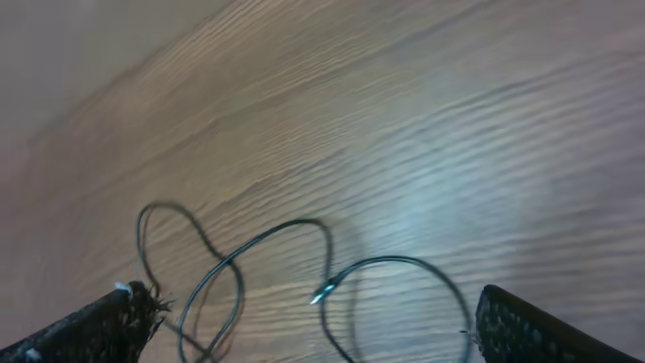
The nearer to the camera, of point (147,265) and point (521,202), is point (521,202).
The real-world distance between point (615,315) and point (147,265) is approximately 50 cm.
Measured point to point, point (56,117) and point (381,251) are 63 cm apart.
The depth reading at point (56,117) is 59 cm.
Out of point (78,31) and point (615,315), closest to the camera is point (615,315).
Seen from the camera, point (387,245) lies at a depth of 31 cm.
